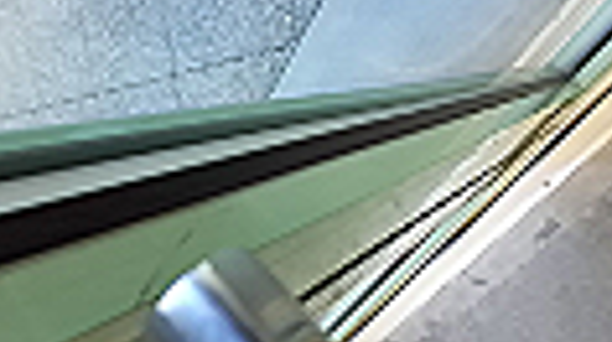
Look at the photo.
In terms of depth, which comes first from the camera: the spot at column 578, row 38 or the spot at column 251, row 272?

The spot at column 251, row 272

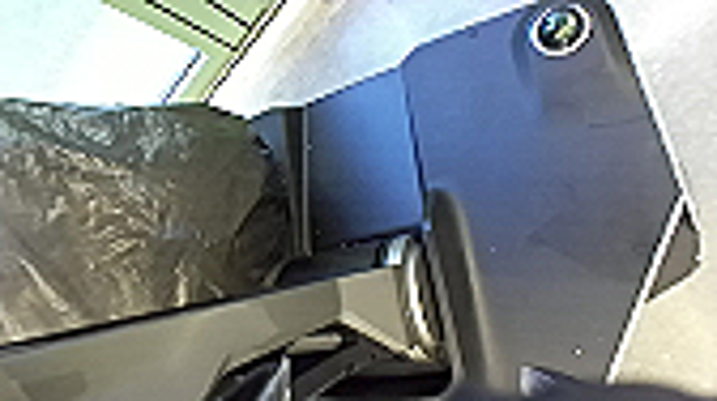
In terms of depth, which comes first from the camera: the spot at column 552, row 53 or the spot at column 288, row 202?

The spot at column 552, row 53

